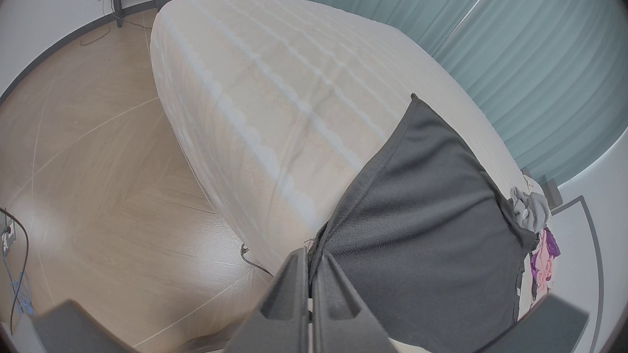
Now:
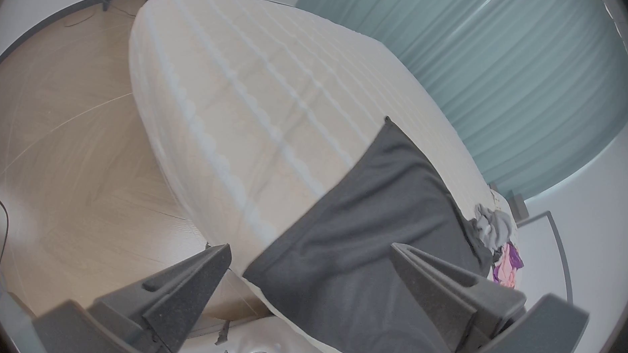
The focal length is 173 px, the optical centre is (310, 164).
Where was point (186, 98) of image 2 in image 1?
[212, 79]
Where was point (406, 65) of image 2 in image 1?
[425, 50]
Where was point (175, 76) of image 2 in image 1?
[200, 62]
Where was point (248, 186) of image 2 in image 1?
[281, 157]
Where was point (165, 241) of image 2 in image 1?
[194, 237]
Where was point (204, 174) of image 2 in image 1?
[233, 149]
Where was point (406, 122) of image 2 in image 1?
[434, 100]
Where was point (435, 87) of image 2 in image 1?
[457, 70]
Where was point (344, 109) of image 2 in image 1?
[370, 86]
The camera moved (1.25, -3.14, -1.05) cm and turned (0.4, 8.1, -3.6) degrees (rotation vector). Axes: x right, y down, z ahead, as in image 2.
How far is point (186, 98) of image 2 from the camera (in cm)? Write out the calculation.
Match in image 1: (212, 79)
Lens distortion: too large to triangulate
Estimated depth ~ 17.9 cm
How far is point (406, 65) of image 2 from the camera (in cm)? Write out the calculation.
Match in image 1: (425, 50)
Lens distortion: too large to triangulate
Estimated depth ~ 132.8 cm
